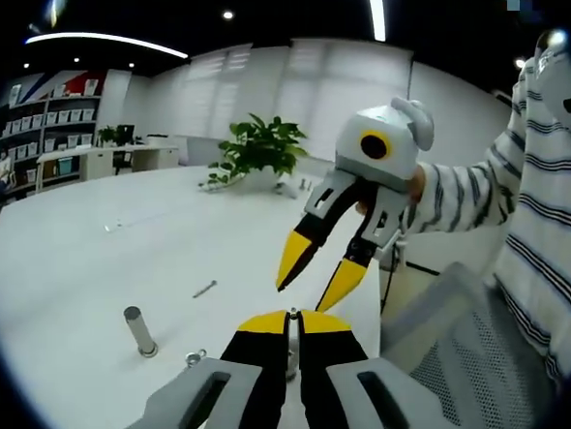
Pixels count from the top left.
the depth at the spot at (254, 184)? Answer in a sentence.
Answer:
The depth is 93.8 centimeters.
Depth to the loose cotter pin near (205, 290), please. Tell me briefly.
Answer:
28.8 centimeters from the camera.
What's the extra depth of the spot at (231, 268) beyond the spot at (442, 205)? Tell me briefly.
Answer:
15.5 centimeters.
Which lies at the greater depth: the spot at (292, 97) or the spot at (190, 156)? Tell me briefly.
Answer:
Farther: the spot at (292, 97)
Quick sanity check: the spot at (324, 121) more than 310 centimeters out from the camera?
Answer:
no
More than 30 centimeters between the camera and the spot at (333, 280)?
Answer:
no
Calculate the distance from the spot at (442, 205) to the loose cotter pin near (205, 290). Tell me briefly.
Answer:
Just about 35.8 centimeters.
